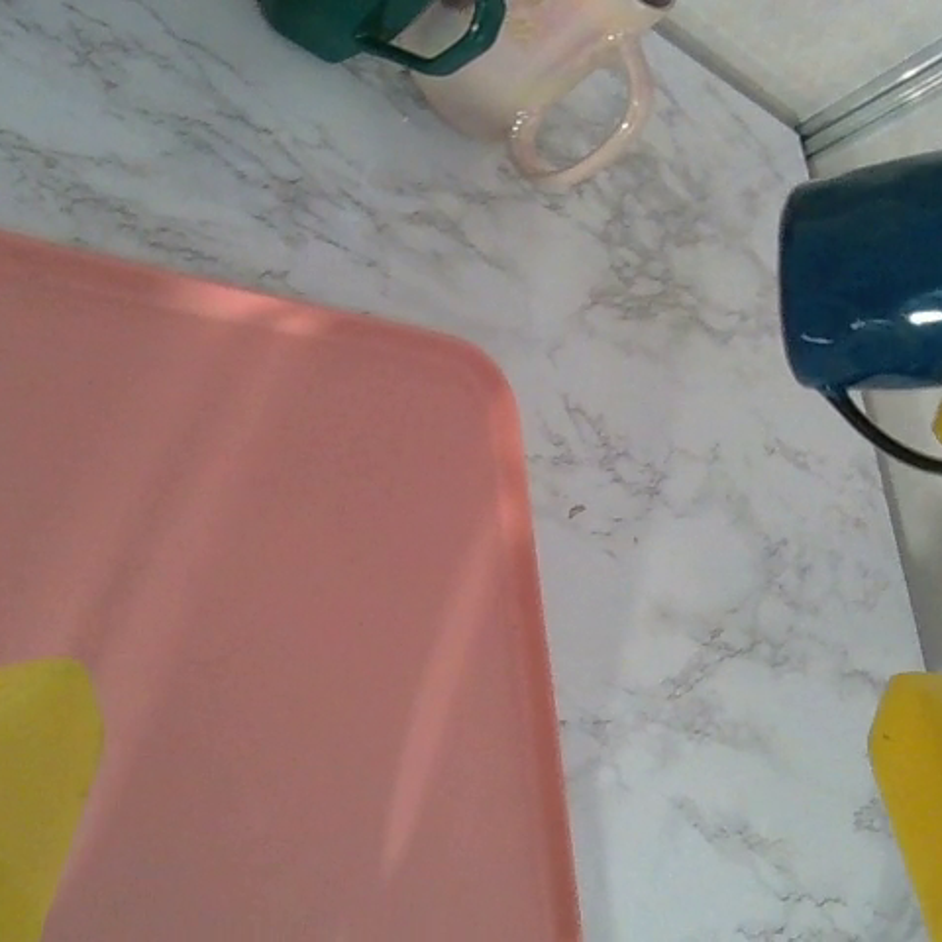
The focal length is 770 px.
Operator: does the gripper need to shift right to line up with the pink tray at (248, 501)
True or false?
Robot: False.
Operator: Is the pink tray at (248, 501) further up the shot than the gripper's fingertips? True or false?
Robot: True.
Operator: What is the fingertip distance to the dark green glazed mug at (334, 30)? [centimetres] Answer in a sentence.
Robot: The gap from the gripper tips to the dark green glazed mug at (334, 30) is around 33.4 cm.
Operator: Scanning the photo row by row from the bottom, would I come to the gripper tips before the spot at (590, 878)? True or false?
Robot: False.
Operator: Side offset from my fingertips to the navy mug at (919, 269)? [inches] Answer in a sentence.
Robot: The horizontal offset in the image from the tool tip to the navy mug at (919, 269) is 5.5 in right.
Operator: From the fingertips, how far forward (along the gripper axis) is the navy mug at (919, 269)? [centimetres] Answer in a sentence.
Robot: To be level with the navy mug at (919, 269), the gripper must still advance 18.4 cm.
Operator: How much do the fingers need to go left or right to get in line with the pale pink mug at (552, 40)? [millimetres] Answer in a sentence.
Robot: I need to move sideways to line up with the pale pink mug at (552, 40), and the move is 28 mm right.
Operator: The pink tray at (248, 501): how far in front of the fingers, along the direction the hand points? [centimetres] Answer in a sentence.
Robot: Measured along the approach axis, the fingertips are short of the pink tray at (248, 501) by 16.8 cm.
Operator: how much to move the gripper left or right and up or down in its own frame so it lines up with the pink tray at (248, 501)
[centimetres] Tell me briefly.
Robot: Move the gripper 8.8 cm left and 7.6 cm down.
